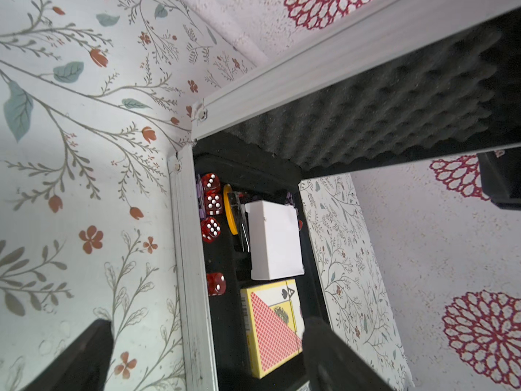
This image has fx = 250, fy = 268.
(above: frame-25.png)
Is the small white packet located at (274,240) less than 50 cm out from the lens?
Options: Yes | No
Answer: Yes
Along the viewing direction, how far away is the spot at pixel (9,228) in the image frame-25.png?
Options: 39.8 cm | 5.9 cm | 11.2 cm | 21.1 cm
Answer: 11.2 cm
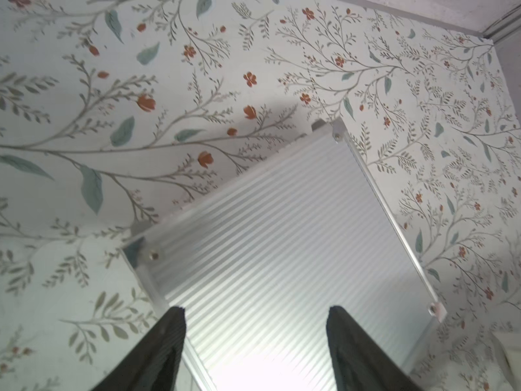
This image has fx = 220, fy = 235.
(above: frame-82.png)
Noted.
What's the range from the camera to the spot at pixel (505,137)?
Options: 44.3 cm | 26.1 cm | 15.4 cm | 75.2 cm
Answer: 44.3 cm
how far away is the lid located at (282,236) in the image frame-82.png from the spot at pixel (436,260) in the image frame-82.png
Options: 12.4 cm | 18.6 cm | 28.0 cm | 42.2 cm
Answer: 28.0 cm
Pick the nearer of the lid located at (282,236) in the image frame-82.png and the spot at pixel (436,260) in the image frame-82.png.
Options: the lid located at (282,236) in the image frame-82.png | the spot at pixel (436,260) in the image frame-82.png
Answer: the lid located at (282,236) in the image frame-82.png
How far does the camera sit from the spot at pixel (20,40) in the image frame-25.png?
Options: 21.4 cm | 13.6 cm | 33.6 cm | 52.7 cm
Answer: 13.6 cm
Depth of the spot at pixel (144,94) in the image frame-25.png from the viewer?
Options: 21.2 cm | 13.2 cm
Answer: 21.2 cm
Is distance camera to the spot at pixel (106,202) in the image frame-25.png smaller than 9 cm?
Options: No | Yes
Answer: No
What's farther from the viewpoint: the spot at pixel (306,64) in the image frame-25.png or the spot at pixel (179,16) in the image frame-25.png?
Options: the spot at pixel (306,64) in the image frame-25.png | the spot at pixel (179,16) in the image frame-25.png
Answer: the spot at pixel (179,16) in the image frame-25.png
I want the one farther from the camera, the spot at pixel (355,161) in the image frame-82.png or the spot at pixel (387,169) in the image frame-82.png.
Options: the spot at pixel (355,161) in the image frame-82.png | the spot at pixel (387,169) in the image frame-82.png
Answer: the spot at pixel (387,169) in the image frame-82.png
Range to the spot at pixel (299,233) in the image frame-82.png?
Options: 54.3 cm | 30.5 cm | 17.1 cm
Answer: 17.1 cm
